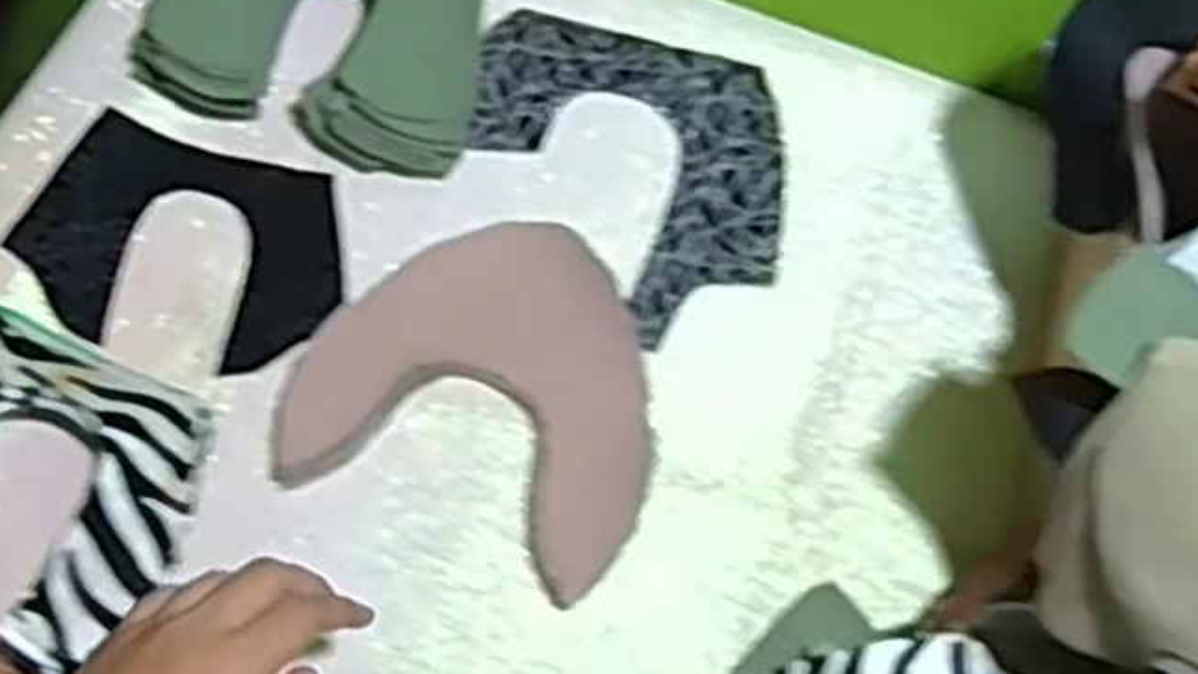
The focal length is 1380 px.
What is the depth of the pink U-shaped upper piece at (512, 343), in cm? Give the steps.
Edges: (303, 350), (644, 500)
Physical size ≈ 17.2 cm
Size in pixels = √((644 − 303)² + (500 − 350)²) = 373 px
Distance = focal length × physical size / size in pixels = 1380 × 17.2 / 373 = 63.6 cm
